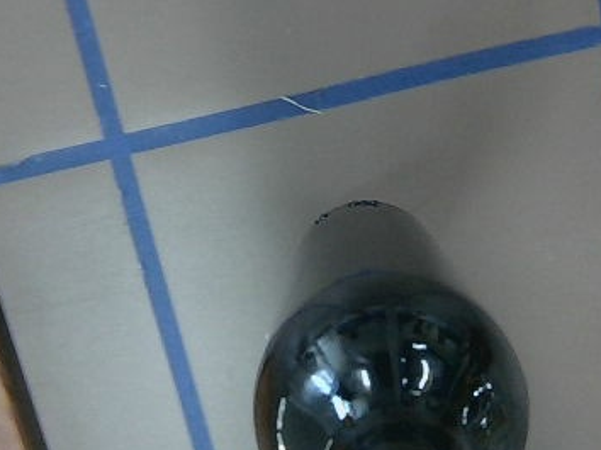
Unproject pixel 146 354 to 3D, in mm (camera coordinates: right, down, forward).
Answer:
(-77, 65, 401)

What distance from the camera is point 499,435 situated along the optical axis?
0.611 ft

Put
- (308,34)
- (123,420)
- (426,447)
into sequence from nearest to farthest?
(426,447) → (308,34) → (123,420)

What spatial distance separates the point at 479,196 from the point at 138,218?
0.547ft

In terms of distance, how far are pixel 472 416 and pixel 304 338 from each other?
0.146 ft

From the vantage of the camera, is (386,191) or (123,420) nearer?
(386,191)

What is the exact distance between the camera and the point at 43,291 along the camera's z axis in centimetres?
39.8

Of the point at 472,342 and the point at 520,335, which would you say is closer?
the point at 472,342

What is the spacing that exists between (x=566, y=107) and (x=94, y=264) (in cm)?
24.2

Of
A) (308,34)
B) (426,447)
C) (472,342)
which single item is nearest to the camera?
(426,447)

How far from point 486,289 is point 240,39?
0.558ft

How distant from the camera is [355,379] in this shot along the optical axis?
181 mm

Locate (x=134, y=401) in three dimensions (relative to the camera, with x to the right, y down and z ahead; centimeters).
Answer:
(-8.4, 9.0, 40.5)

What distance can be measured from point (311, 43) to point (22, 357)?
0.21 meters

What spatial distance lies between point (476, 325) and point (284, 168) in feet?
0.67

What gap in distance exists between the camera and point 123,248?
0.39 m

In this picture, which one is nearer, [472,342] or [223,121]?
[472,342]

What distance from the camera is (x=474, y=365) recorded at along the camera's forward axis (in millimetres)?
184

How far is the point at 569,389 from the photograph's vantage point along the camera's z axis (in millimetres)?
393

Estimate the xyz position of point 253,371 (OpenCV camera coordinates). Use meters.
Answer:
(-0.023, 0.074, 0.399)

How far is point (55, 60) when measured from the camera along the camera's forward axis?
37.9cm

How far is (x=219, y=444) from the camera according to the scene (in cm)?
40.7

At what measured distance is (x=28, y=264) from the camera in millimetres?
396
